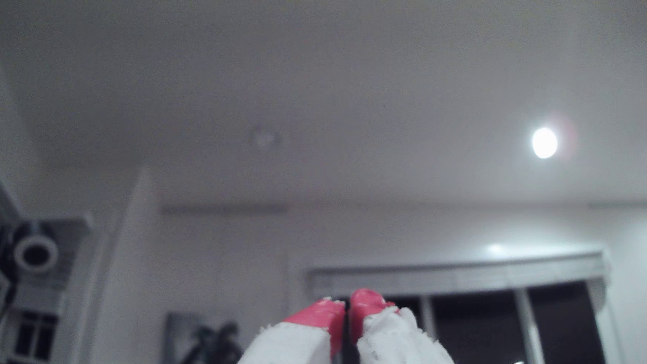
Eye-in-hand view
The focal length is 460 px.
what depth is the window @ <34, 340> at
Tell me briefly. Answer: The window @ <34, 340> sits 1538 millimeters from the camera.
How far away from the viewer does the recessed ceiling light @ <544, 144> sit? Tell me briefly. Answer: The recessed ceiling light @ <544, 144> is at a depth of 1886 millimeters.
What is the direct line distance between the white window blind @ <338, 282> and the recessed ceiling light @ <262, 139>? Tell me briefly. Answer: Between the white window blind @ <338, 282> and the recessed ceiling light @ <262, 139>, the distance is 713 millimeters.
